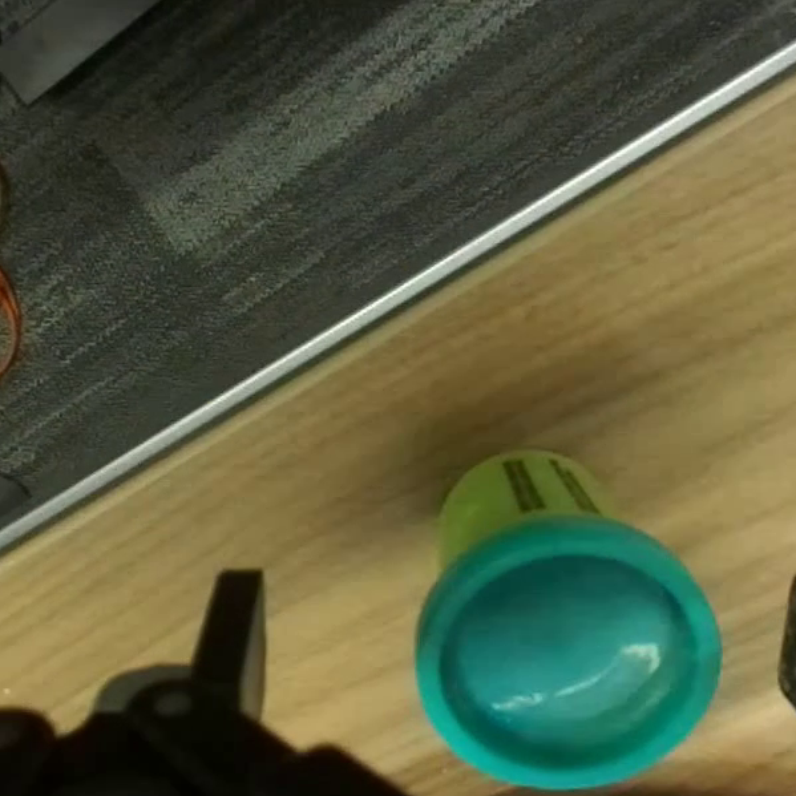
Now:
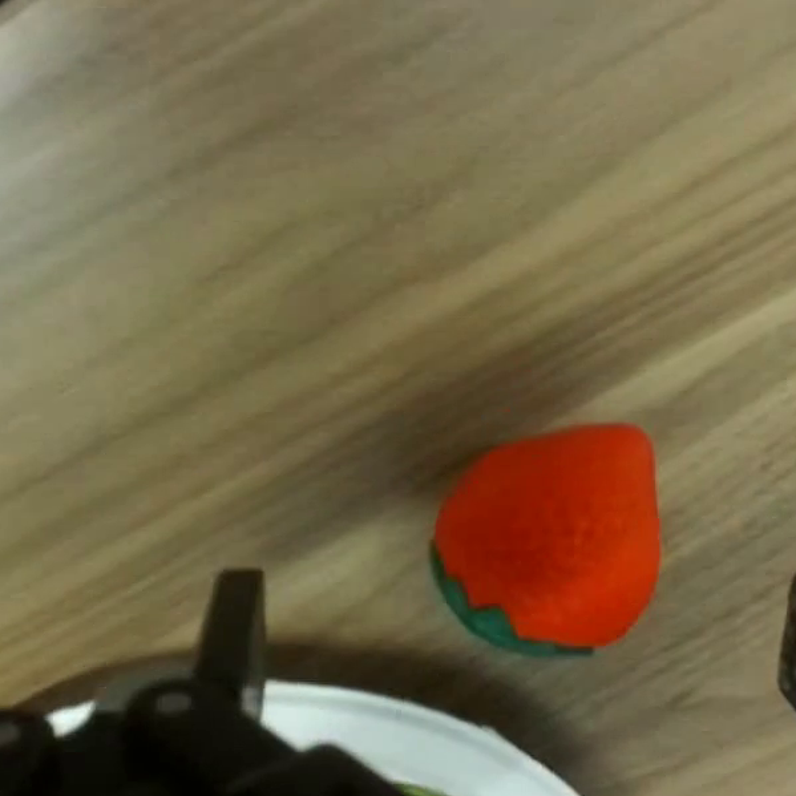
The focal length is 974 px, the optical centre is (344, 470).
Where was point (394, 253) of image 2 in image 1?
out of view
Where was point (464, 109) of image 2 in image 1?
out of view
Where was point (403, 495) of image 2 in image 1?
out of view
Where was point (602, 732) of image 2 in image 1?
out of view
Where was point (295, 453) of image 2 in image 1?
[771, 601]
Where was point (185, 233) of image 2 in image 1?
[706, 407]
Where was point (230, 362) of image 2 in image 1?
[726, 519]
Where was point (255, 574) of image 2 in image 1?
on the gripper
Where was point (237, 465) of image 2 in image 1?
hidden
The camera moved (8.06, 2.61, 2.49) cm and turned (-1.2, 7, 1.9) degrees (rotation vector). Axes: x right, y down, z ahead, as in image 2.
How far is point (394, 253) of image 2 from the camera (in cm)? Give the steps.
In image 1: out of view, so can't triangulate
Depth ≈ 19.3 cm
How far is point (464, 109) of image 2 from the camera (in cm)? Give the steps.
In image 1: out of view, so can't triangulate
Depth ≈ 18.3 cm
